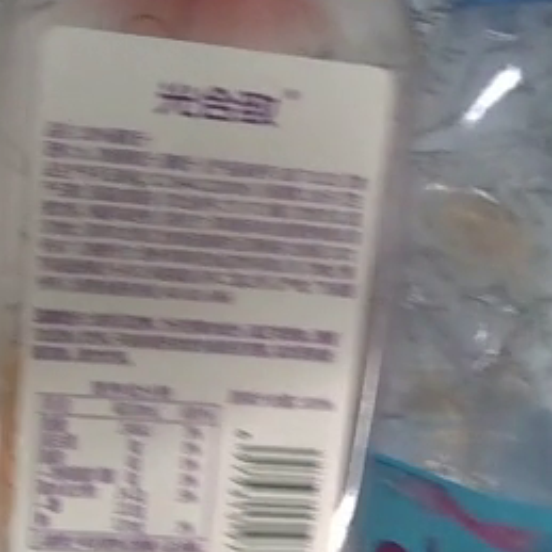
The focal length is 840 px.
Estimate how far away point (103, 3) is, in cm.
11.9
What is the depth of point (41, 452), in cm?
13.0
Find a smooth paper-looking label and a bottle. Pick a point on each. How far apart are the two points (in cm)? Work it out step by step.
Smooth paper-looking label: at (209, 175), depth ≈ 12.5 cm
Bottle: at (203, 58), depth ≈ 12.1 cm
Offset in the image plane ≈ 1.6 cm
Depth offset = 12.5 - 12.1 = 0.4 cm
Distance = √(offset in the image plane² + depth offset²) = √(1.6² + 0.4²) = 1.6 cm
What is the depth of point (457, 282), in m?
0.178
